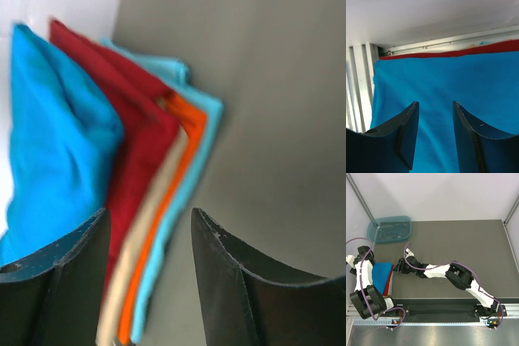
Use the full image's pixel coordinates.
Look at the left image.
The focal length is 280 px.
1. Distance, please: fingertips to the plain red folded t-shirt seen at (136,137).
1.7 inches
